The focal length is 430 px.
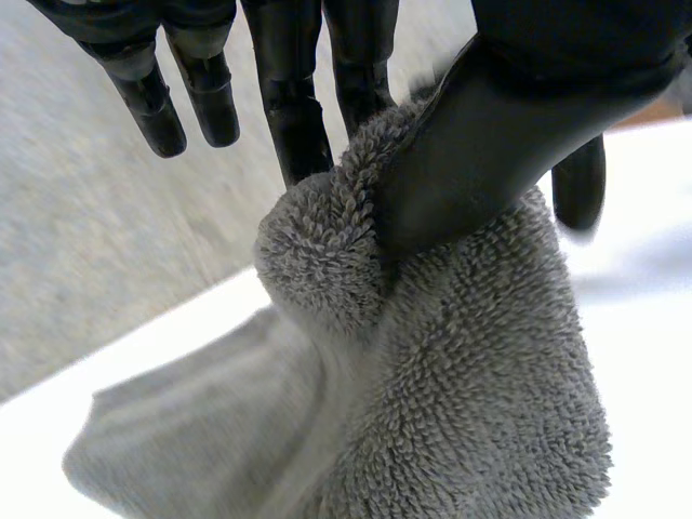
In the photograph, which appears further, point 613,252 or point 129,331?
point 129,331

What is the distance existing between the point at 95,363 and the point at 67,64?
0.441 m

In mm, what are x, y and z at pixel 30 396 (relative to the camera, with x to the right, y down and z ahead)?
(-444, 187, 590)

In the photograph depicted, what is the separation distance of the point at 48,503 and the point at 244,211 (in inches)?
20.43

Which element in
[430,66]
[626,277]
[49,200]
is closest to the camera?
[626,277]

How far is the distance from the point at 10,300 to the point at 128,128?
30.6 cm

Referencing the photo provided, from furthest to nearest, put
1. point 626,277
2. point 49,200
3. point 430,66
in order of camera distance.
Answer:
point 430,66 > point 49,200 > point 626,277

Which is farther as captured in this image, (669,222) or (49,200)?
(49,200)

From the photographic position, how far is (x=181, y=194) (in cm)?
71.8

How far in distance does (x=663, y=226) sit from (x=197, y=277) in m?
0.686

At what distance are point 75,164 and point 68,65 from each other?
0.144m

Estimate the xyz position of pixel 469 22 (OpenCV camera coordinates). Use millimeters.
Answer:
(311, -612, 1068)

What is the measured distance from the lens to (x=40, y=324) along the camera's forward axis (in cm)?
62.2

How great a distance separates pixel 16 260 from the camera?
601mm

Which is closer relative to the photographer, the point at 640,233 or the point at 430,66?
the point at 640,233

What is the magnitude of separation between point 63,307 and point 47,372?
0.099 metres

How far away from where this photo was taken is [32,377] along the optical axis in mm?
621

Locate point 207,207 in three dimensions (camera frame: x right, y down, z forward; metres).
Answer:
(-0.246, -0.099, 0.744)

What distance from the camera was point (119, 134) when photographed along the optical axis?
66.0 centimetres

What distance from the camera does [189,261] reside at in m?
0.734

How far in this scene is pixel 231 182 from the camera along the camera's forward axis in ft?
2.511

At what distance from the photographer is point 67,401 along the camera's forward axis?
52.7 centimetres

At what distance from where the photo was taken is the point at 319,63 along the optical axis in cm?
84.1
